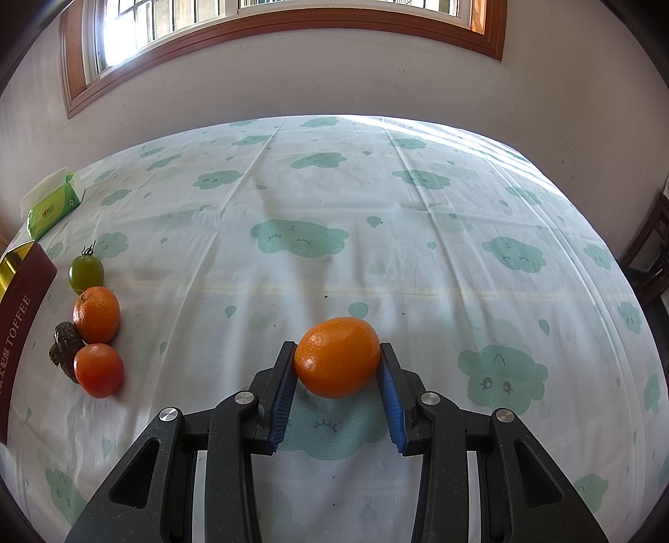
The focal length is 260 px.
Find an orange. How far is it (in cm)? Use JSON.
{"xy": [338, 355], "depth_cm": 9.8}
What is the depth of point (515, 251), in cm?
18.5
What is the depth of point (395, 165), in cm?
27.6
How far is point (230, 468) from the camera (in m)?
0.047
